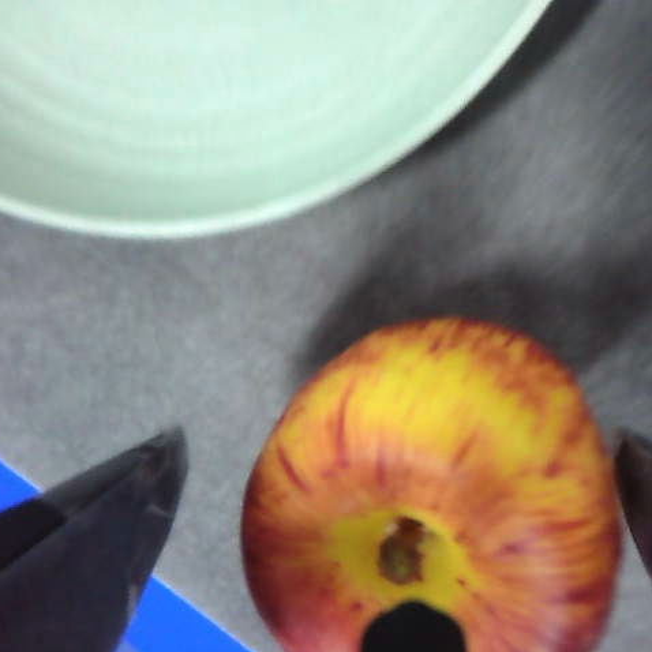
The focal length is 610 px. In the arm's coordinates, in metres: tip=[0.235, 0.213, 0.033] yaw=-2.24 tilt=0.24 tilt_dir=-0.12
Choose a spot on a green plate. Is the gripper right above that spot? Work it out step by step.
Green plate: at (117, 116)
Going straight down, the gripper lands at: (403, 444)
Gap right in the picture ≈ -0.073 m
Gap up in the picture ≈ 0.071 m
Picture right, in the arm's axes = (cos(yaw), sin(yaw)) = (cos(-2.24), sin(-2.24)) = (-0.620, -0.784)
Picture up, in the arm's axes = (-sin(yaw), cos(yaw)) = (0.784, -0.620)
Move = gap right * picture right + gap up * picture up = -0.073 * (-0.620, -0.784) + 0.071 * (0.784, -0.620) = (0.101, 0.013) m
New position = tip + move = (0.235, 0.213) + (0.101, 0.013) = (0.336, 0.226) m
Length of the move = sqrt(0.101^2 + 0.013^2) = 0.102 m
Lined up (within 0.02 m)? 0.102 >= 0.02, so no
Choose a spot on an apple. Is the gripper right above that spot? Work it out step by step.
Apple: at (434, 473)
Going straight down, the gripper lands at: (403, 444)
Gap right in the picture ≈ 0.010 m
Gap up in the picture ≈ 0.009 m, after correcting for the viewing angle (in raw pixels, the point is below the landing spot)
Picture right, in the arm's axes = (cos(yaw), sin(yaw)) = (cos(-2.24), sin(-2.24)) = (-0.620, -0.784)
Picture up, in the arm's axes = (-sin(yaw), cos(yaw)) = (0.784, -0.620)
Move = gap right * picture right + gap up * picture up = 0.010 * (-0.620, -0.784) + 0.009 * (0.784, -0.620) = (0.001, -0.013) m
New position = tip + move = (0.235, 0.213) + (0.001, -0.013) = (0.236, 0.200) m
Length of the move = sqrt(0.001^2 + (-0.013)^2) = 0.013 m
Lined up (within 0.02 m)? 0.013 < 0.02, so yes
